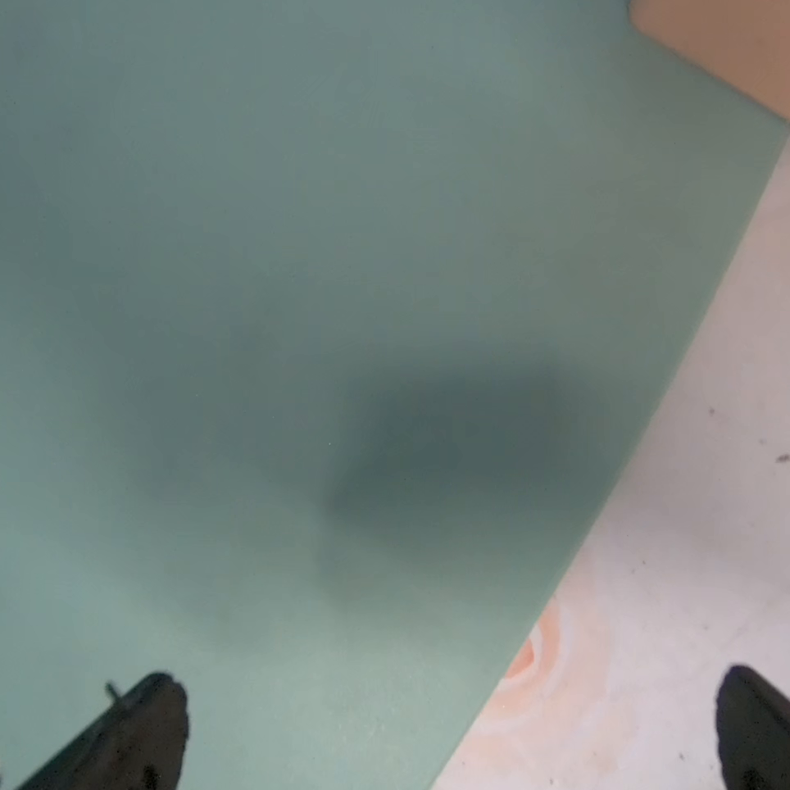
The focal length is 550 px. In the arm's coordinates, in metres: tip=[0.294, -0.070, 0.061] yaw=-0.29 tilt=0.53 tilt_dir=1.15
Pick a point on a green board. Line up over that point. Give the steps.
Green board: pixel (216, 206)
Where the gripper would land: (441, 558)
Error right in the picture ≈ -0.060 m
Error up in the picture ≈ 0.088 m
Picture right, in the arm's axes = (cos(yaw), sin(yaw)) = (cos(-0.29), sin(-0.29)) = (0.958, -0.286)
Picture up, in the arm's axes = (-sin(yaw), cos(yaw)) = (0.286, 0.958)
Move = error right × picture right + error up × picture up = -0.060 × (0.958, -0.286) + 0.088 × (0.286, 0.958) = (-0.032, 0.101) m
Target = tip + move = (0.294, -0.070) + (-0.032, 0.101) = (0.262, 0.031) m
Distance to move = √((-0.032)² + 0.101²) = 0.106 m
Lined up before the move (within 0.02 m)? 0.106 ≥ 0.02, so no
